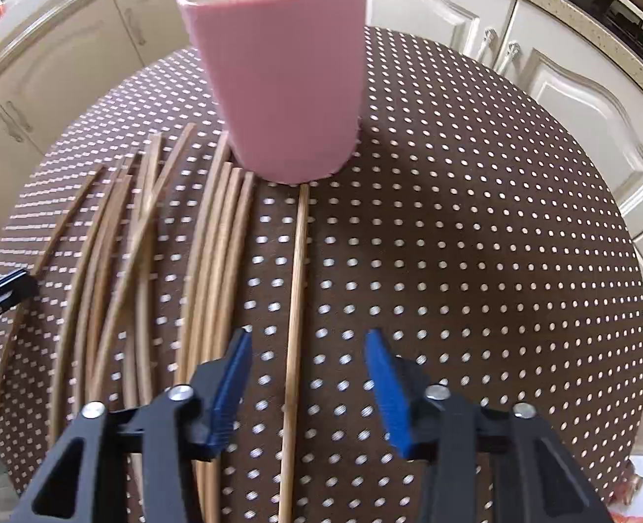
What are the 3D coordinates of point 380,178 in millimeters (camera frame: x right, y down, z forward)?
(30, -42, 148)

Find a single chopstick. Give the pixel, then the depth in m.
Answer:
(295, 300), 0.123 m

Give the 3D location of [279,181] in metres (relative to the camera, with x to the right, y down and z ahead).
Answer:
(-0.021, -0.039, 0.146)

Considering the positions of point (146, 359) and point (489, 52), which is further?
point (489, 52)

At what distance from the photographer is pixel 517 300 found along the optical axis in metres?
0.12

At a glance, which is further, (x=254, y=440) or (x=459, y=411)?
(x=254, y=440)

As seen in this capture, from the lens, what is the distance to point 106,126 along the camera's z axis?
17.1 centimetres

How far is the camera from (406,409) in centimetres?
7.2

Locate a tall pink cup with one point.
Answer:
[283, 78]

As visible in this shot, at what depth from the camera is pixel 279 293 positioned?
0.13 metres

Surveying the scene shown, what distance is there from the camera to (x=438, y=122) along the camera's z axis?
6.47 inches

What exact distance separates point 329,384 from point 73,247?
15.9 centimetres

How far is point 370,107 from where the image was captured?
168mm

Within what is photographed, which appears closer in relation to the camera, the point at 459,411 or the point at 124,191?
the point at 459,411

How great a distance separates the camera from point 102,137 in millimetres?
166

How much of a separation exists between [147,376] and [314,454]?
77 mm

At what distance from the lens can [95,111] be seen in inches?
7.13

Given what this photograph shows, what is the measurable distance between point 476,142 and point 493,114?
0.133ft

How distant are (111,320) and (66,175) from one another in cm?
13.0
